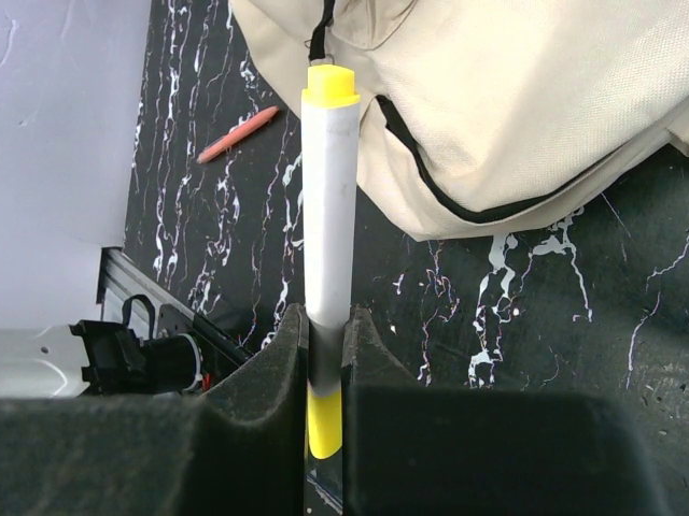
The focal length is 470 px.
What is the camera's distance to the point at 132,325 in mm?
664

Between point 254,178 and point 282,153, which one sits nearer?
point 282,153

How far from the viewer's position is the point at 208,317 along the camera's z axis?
53.8 cm

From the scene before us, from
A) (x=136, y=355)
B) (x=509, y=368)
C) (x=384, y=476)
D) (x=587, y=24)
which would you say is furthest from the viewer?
(x=136, y=355)

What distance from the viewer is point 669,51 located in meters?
0.158

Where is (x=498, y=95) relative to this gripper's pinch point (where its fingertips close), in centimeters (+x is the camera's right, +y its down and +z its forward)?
(8.1, -10.0, 8.1)

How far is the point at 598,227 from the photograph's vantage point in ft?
0.829

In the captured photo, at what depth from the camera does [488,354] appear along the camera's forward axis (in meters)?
0.298

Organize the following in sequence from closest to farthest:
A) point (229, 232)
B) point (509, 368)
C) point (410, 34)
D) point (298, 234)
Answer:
1. point (410, 34)
2. point (509, 368)
3. point (298, 234)
4. point (229, 232)

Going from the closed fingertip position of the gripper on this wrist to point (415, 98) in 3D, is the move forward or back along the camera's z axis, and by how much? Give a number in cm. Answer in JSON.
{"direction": "forward", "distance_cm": 10.7}

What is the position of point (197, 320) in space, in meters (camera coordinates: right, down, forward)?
(-0.174, 0.075, 0.557)

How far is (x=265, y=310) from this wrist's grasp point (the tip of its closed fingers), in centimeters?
32.3

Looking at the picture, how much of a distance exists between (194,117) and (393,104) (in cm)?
34.2

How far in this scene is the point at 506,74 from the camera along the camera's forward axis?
228mm

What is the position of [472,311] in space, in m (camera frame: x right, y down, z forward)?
(0.084, 0.035, 0.306)

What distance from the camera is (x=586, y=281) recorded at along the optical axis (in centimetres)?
25.7

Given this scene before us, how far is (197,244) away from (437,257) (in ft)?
1.084

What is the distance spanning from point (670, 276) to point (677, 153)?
0.062 meters

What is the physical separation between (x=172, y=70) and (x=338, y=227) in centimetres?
57.4

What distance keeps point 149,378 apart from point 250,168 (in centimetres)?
23.5

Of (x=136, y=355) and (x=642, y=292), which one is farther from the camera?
(x=136, y=355)

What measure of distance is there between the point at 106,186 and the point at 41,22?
0.224 m

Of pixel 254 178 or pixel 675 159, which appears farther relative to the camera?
pixel 254 178

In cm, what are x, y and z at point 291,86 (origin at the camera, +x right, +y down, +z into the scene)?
(-4.1, -13.3, 36.4)

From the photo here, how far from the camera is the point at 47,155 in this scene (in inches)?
25.59

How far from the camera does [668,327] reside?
230 millimetres

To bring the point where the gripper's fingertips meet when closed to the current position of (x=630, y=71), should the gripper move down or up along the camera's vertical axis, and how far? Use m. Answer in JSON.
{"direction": "up", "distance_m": 0.088}
